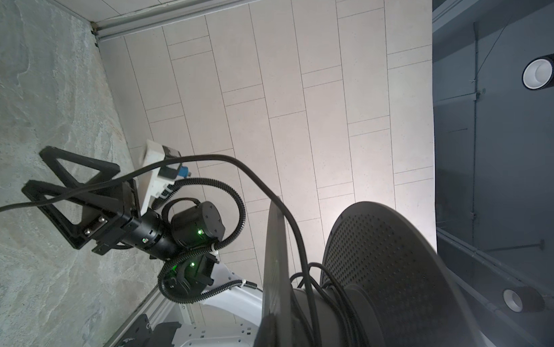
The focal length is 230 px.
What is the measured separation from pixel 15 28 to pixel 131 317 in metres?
0.628

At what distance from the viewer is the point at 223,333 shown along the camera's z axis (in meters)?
0.465

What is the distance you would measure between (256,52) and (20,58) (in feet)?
1.697

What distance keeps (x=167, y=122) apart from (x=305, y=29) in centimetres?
50.1

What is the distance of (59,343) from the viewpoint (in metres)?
0.383

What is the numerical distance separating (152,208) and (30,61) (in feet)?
1.371

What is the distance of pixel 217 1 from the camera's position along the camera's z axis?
680 mm

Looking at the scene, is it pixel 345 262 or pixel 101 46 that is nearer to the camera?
pixel 345 262

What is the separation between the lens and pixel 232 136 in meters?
0.753

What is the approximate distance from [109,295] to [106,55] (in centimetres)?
65.3

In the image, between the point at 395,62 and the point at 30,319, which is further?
the point at 395,62

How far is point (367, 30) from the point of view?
0.699m

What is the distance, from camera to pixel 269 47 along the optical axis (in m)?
0.713

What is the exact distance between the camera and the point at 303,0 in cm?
69.2

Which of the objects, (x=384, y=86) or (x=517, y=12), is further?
(x=517, y=12)

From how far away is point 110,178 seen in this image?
1.047 feet

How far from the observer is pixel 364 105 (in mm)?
728

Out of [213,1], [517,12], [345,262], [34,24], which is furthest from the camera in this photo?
[517,12]

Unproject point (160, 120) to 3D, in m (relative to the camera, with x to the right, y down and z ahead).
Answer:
(-0.378, -0.155, 0.749)

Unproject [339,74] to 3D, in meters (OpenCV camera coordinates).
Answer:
(0.189, -0.276, 0.719)

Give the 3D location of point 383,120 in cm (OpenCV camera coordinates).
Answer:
(33.5, -15.0, 73.1)

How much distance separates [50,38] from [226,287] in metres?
0.636

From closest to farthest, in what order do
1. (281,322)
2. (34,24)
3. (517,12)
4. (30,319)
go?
(281,322) → (30,319) → (34,24) → (517,12)
